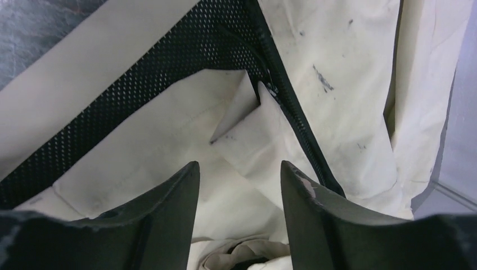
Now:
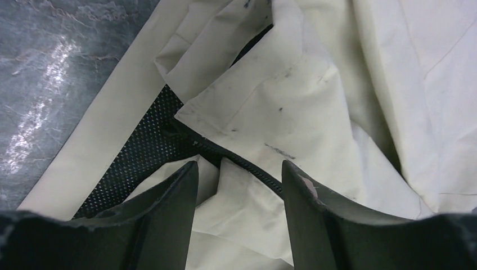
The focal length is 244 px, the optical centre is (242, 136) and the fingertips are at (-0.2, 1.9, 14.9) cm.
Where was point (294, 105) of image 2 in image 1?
[362, 22]
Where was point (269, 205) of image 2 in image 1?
[291, 149]
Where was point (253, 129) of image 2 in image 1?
[312, 43]
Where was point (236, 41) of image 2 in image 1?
out of view
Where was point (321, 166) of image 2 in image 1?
[354, 102]
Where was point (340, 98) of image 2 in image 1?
[393, 32]
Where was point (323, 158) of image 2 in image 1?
[358, 94]
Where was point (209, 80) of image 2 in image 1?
out of view
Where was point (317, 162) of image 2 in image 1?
[352, 97]
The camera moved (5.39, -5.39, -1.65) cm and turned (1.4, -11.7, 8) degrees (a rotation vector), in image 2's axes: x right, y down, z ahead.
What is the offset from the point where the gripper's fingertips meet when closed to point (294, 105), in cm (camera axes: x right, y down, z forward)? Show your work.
Same point in image 1: (362, 22)
Lens distortion: small
With the camera's turn undone = (362, 22) rotated by (-1.4, 11.7, -8) degrees = (410, -6)
Parallax in x = 410 - 294 = 116 px
Pixels from centre = 410 - 242 = 168 px
Depth = (focal length · move right - pixels from centre · move ahead) / parallax = (244 · 5.39 - 168 · (-1.65)) / 116 = (1315.16 - (-277.2)) / 116 = 1592.36 / 116 = 13.7 cm
Right of the camera = (x - centre x) · depth / focal length = (294 - 242) · 13.7 / 244 = 2.9 cm
Down from the camera = (y - centre y) · depth / focal length = (105 - 136) · 13.7 / 244 = -1.7 cm
From the fingertips = (right, down, depth) - fingertips = (2.9, -1.7, 13.7) - (-0.2, 1.9, 14.9) = (3.1, -3.6, -1.2) cm
Would closing now pinch that exact spot? no
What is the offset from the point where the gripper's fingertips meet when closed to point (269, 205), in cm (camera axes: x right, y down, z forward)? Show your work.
Same point in image 1: (291, 149)
Lens distortion: small
With the camera's turn undone = (291, 149) rotated by (-1.4, 11.7, -8) degrees = (348, 145)
Parallax in x = 348 - 269 = 79 px
Pixels from centre = 348 - 242 = 106 px
Depth = (focal length · move right - pixels from centre · move ahead) / parallax = (244 · 5.39 - 106 · (-1.65)) / 79 = (1315.16 - (-174.9)) / 79 = 1490.06 / 79 = 18.9 cm
Right of the camera = (x - centre x) · depth / focal length = (269 - 242) · 18.9 / 244 = 2.1 cm
Down from the camera = (y - centre y) · depth / focal length = (205 - 136) · 18.9 / 244 = 5.3 cm
From the fingertips = (right, down, depth) - fingertips = (2.1, 5.3, 18.9) - (-0.2, 1.9, 14.9) = (2.3, 3.4, 4.0) cm
Would closing now pinch that exact spot? no
